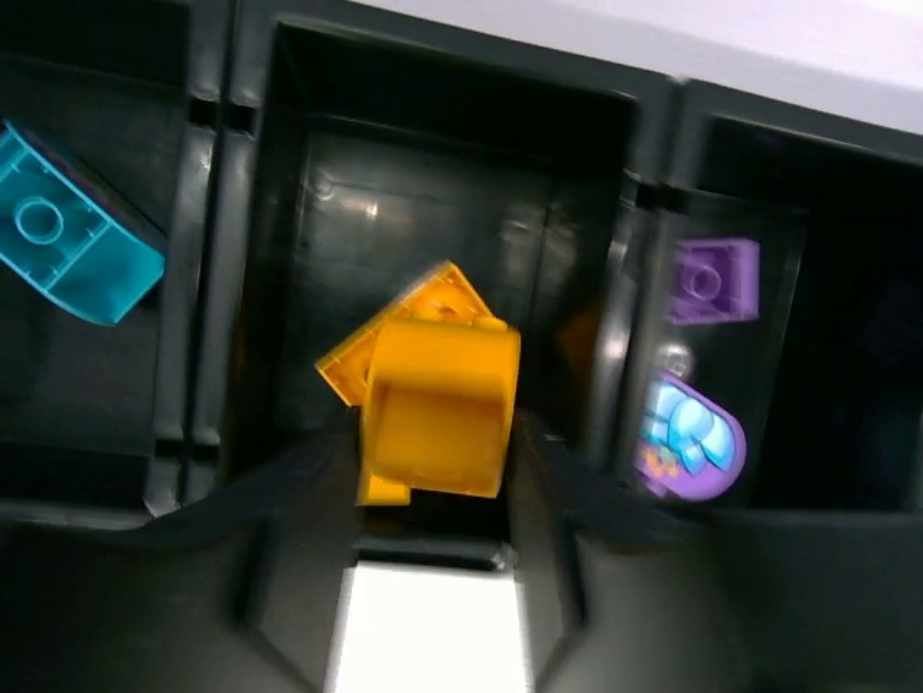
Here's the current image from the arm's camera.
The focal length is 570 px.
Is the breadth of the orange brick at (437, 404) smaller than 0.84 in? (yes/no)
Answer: No.
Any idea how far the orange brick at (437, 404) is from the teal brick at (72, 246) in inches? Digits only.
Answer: 5.2
